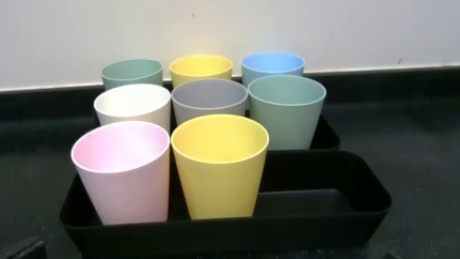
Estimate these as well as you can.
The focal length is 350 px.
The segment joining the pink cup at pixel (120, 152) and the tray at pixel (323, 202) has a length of 0.202 m.
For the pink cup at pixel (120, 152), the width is 0.069 m.
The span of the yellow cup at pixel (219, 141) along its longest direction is 0.093 m.
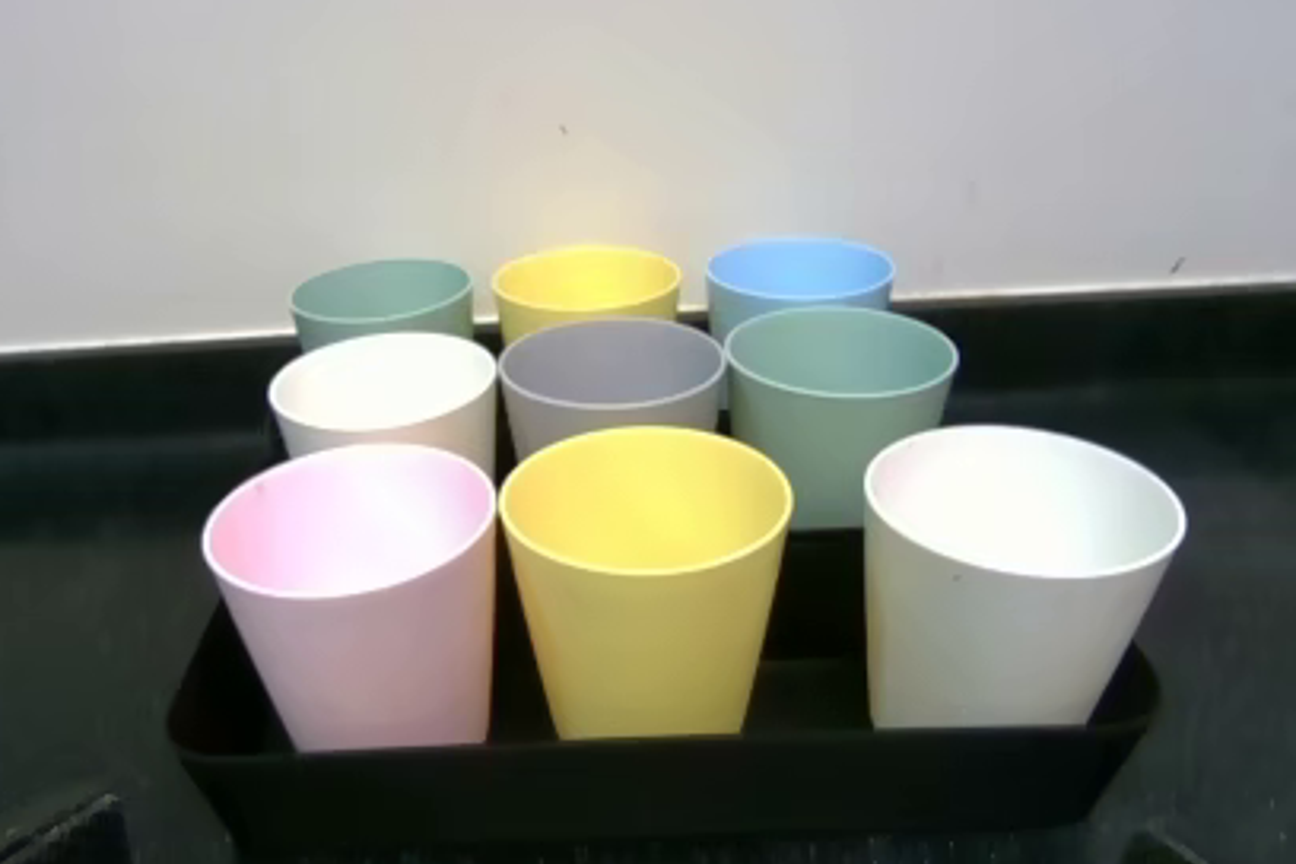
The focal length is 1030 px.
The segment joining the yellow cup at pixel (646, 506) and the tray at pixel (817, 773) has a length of 0.094 m.
